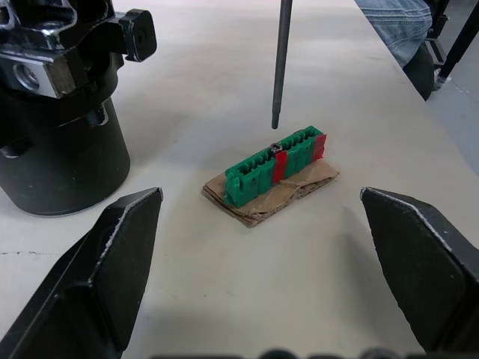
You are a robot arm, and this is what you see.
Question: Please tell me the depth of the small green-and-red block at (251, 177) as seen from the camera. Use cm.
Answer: 10.6 cm.

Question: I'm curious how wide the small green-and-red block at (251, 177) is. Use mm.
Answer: 14 mm.

